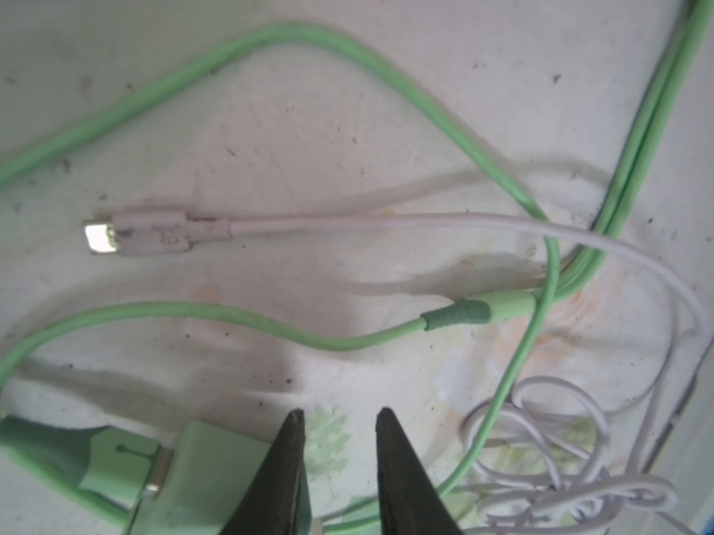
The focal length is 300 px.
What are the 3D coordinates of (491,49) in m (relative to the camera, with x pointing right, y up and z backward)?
(0.040, 0.061, -0.089)

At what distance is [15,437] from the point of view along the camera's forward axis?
0.073 meters

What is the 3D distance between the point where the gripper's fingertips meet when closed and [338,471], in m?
0.043

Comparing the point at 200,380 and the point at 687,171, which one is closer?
the point at 200,380

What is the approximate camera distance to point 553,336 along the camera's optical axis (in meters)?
0.139

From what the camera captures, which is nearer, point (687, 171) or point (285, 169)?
point (285, 169)

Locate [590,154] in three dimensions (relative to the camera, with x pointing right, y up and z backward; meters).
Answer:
(0.084, 0.039, -0.113)

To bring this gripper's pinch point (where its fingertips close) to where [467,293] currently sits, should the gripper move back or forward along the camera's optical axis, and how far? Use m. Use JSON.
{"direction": "forward", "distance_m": 0.020}

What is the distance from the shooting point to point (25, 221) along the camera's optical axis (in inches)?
2.66

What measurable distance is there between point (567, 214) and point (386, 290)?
7.6cm

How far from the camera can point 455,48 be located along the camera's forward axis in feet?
0.282

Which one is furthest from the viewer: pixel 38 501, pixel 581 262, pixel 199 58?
pixel 581 262

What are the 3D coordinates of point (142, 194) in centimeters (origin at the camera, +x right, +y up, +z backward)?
(-5.5, 1.8, -7.3)

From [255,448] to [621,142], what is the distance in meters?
0.165

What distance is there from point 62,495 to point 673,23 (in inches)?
9.77

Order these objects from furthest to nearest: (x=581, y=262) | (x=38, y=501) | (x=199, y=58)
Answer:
(x=581, y=262)
(x=38, y=501)
(x=199, y=58)

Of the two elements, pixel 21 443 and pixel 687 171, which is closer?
pixel 21 443

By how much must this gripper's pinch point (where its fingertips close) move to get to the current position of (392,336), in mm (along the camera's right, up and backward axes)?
(18, 25, -11)

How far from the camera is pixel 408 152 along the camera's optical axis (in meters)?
0.091

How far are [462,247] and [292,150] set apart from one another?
0.215 ft

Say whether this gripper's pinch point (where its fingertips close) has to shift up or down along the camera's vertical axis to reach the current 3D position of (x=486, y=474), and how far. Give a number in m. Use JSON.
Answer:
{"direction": "down", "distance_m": 0.047}

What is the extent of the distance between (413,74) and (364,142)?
0.072 feet

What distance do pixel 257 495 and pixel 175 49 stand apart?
9.5cm

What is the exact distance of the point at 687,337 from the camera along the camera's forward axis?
171 millimetres

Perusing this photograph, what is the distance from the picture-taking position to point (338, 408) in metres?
0.115

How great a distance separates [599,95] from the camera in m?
0.106

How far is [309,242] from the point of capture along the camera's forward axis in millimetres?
90
